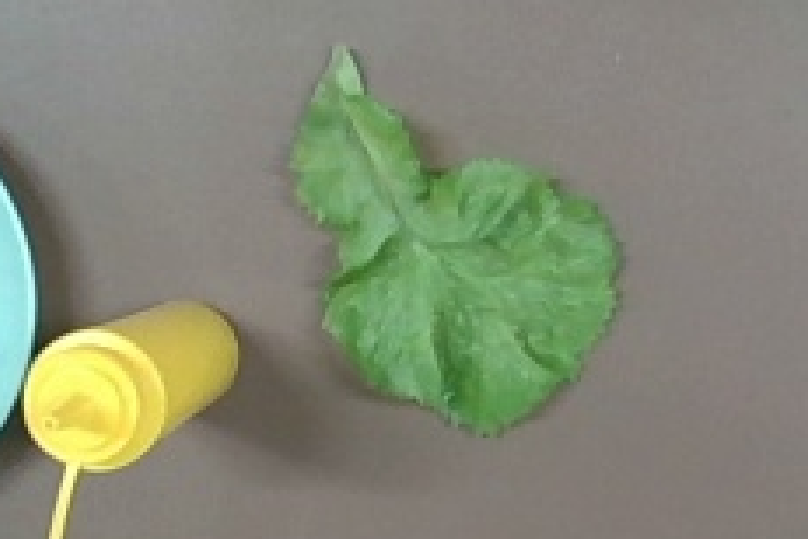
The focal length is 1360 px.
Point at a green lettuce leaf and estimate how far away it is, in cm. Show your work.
Position in the image: (473, 288)
Edge pixels: (294, 176), (581, 357)
Span in the image = sqrt((581 - 294)**2 + (357 - 176)**2) = 339 px
Actual span ~ 14.4 cm
Depth = focal length * actual span / span in the image = 1360 * 14.4 / 339 = 57.8 cm
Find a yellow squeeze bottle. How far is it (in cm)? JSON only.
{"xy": [117, 386], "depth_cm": 43.7}
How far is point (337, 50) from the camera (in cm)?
56.8
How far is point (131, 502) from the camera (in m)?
0.597
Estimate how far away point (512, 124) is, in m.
0.572
